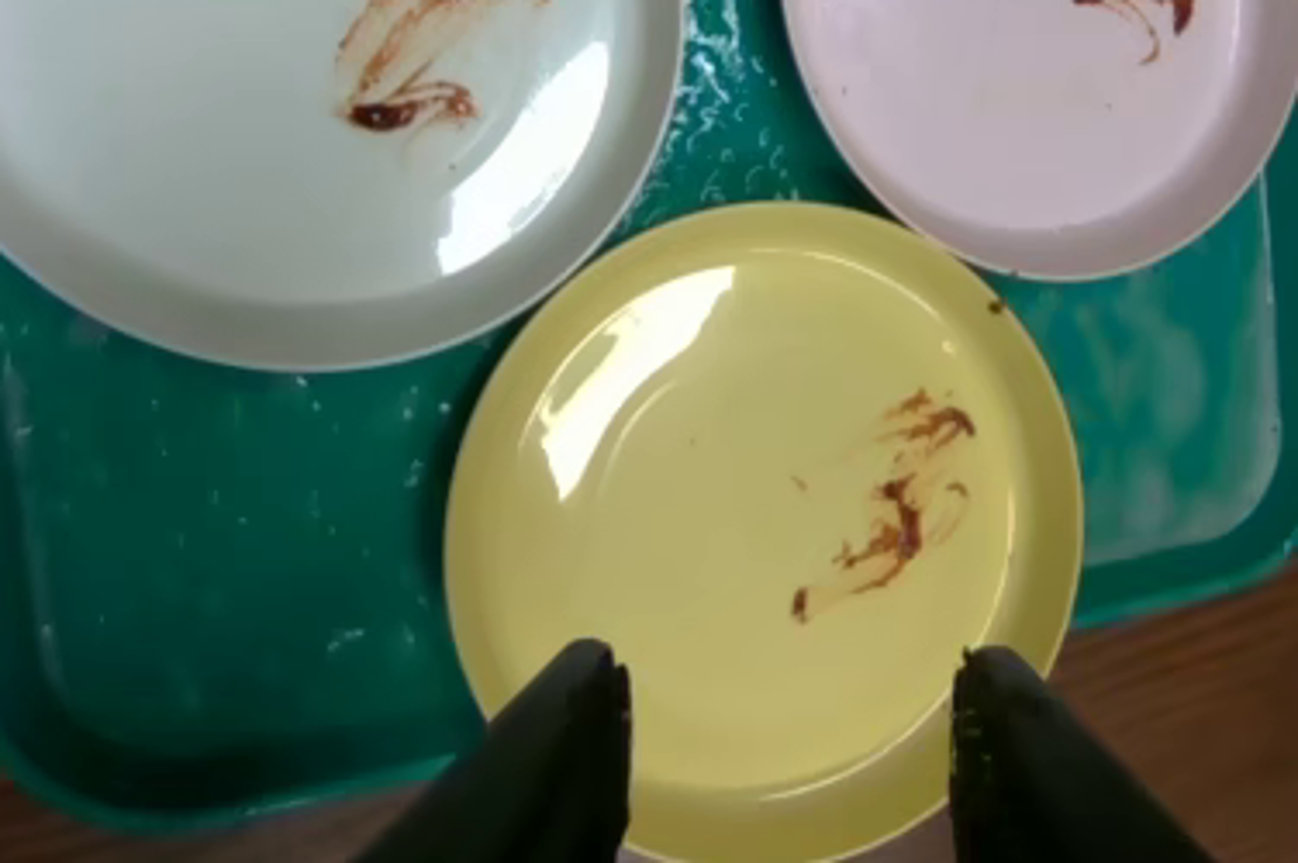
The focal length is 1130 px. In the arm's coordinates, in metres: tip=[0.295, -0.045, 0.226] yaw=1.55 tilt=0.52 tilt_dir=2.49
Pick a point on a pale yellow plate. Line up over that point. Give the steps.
Pale yellow plate: at (768, 485)
Spot straight below the gripper: (528, 393)
Gap right in the picture ≈ 0.070 m
Gap up in the picture ≈ -0.031 m
Picture right, in the arm's axes = (cos(yaw), sin(yaw)) = (cos(1.55), sin(1.55)) = (0.021, 1.000)
Picture up, in the arm's axes = (-sin(yaw), cos(yaw)) = (-1.000, 0.021)
Move = gap right · picture right + gap up · picture up = 0.070 · (0.021, 1.000) + (-0.031) · (-1.000, 0.021) = (0.032, 0.069) m
Goal = tip + move = (0.295, -0.045) + (0.032, 0.069) = (0.327, 0.024) m
Distance to move = √(0.032² + 0.069²) = 0.076 m
Lined up before moving (within 0.02 m)? 0.076 ≥ 0.02, so no
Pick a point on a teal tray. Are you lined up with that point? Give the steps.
Teal tray: at (184, 502)
Spot straight below the gripper: (528, 393)
Gap right in the picture ≈ -0.084 m
Gap up in the picture ≈ -0.028 m
Picture right, in the arm's axes = (cos(yaw), sin(yaw)) = (cos(1.55), sin(1.55)) = (0.021, 1.000)
Picture up, in the arm's axes = (-sin(yaw), cos(yaw)) = (-1.000, 0.021)
Move = gap right · picture right + gap up · picture up = -0.084 · (0.021, 1.000) + (-0.028) · (-1.000, 0.021) = (0.026, -0.085) m
Goal = tip + move = (0.295, -0.045) + (0.026, -0.085) = (0.321, -0.130) m
Distance to move = √(0.026² + (-0.085)²) = 0.089 m
Lined up (within 0.02 m)? 0.089 ≥ 0.02, so no
